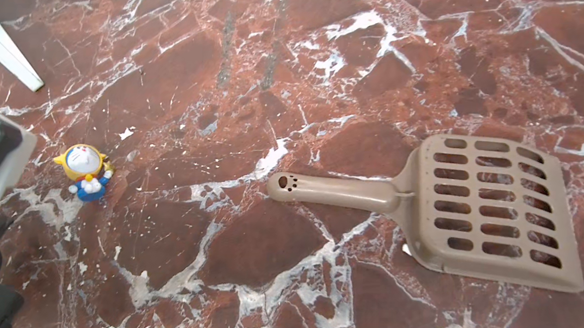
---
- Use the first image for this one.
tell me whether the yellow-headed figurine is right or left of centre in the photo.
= left
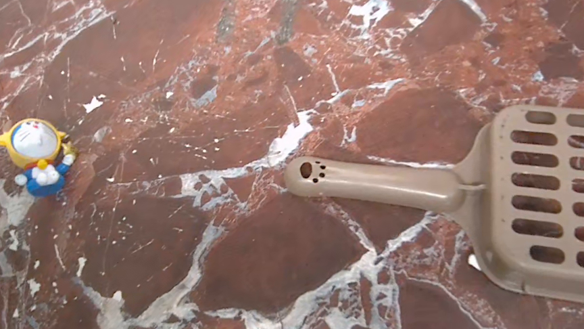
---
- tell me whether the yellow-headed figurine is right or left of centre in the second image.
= left
